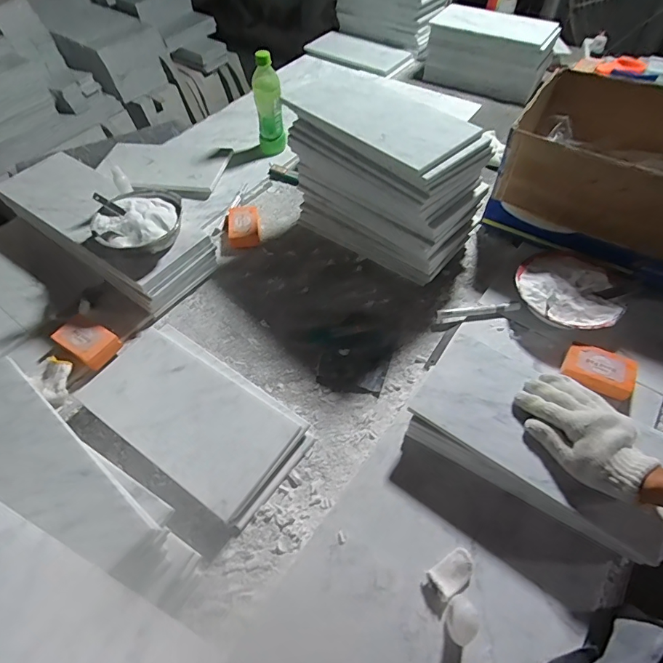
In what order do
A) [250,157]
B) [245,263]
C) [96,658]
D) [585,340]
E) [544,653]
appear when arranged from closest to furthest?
1. [96,658]
2. [544,653]
3. [585,340]
4. [245,263]
5. [250,157]

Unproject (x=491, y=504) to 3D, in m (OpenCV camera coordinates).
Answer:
(0.214, 0.231, 0.573)

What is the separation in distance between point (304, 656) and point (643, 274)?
77.7 centimetres

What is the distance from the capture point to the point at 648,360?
25.83 inches

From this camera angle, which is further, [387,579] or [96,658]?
[387,579]

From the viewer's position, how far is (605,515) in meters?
0.472

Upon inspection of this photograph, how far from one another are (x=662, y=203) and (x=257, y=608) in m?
0.789

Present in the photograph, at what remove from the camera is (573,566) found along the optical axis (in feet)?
1.721

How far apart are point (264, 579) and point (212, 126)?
109.8cm

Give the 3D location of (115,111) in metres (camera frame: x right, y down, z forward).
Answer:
(-0.964, -0.984, 1.914)

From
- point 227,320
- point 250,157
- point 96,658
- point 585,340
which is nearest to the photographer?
point 96,658

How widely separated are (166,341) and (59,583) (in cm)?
38.6

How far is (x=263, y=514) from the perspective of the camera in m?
0.555

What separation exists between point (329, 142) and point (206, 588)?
0.668m

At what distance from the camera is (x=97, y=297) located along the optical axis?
0.770 metres

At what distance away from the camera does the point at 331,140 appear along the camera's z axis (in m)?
0.702

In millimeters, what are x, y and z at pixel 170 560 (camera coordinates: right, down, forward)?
(-171, 244, 455)

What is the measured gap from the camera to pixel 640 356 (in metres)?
0.660

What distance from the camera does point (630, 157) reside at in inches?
33.50

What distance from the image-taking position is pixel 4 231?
34.28 inches

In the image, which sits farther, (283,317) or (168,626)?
(283,317)

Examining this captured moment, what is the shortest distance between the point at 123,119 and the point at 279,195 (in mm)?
1427

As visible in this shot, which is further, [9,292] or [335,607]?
[9,292]
